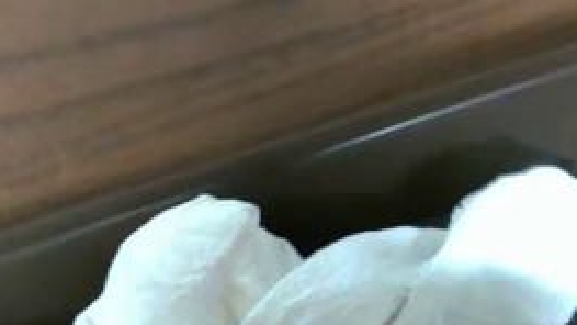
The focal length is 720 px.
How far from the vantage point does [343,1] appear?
128 mm

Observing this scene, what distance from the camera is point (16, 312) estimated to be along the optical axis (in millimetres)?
111

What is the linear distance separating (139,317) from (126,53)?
5.6 centimetres

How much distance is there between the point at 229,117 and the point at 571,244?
6.0 centimetres

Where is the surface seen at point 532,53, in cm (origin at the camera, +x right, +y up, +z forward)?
(4.1, 1.8, 11.9)

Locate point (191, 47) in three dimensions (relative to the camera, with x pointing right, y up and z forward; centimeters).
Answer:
(-1.6, 2.0, 12.8)

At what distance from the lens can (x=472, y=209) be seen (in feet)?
0.307

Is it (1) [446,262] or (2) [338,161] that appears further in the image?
(2) [338,161]

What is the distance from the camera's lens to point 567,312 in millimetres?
87

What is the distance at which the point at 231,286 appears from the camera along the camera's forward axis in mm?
96

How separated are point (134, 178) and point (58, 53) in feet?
0.095

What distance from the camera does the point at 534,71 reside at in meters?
0.114

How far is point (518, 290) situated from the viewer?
8.8 centimetres

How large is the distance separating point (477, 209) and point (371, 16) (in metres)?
0.047

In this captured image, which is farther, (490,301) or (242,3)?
(242,3)

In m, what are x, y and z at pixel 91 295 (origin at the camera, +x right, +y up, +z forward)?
(-0.030, -0.021, 0.111)

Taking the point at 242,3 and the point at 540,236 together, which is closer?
the point at 540,236

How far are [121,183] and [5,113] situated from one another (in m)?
0.026

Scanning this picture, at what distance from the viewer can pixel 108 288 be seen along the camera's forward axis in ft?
0.309

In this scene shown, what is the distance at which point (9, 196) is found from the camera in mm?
122
